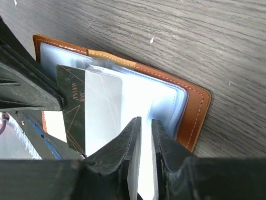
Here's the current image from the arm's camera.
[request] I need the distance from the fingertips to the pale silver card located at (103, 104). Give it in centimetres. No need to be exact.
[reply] Approx. 4cm
